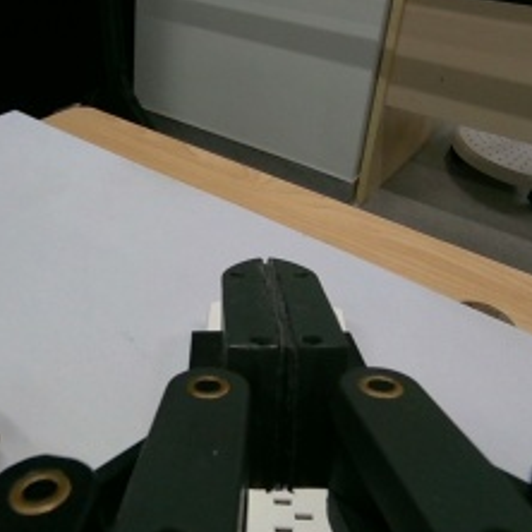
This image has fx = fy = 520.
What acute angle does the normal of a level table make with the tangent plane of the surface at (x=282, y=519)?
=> 88 deg
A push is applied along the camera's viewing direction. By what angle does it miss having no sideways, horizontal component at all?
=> 52 deg
